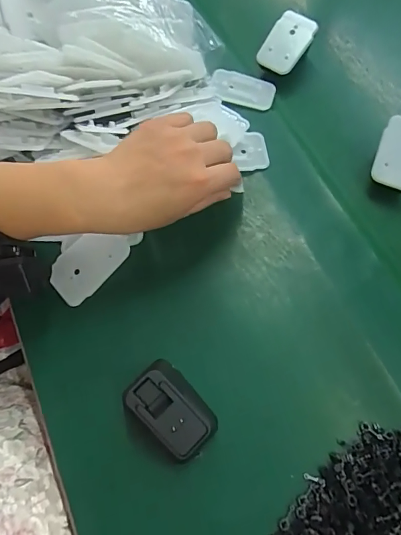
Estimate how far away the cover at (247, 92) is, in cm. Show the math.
Edges: (210, 80), (274, 99)
Physical size ≈ 7.0 cm
Size in pixels = √((274 − 210)² + (99 − 80)²) = 67 px
Focal length ≈ 400 px
Depth = focal length × physical size / size in pixels = 400 × 7.0 / 67 = 41.8 cm
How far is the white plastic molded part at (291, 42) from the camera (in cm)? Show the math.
Edges: (303, 15), (270, 71)
Physical size ≈ 6.9 cm
Size in pixels = √((303 − 270)² + (71 − 15)²) = 65 px
Depth = focal length × physical size / size in pixels = 400 × 6.9 / 65 = 42.5 cm
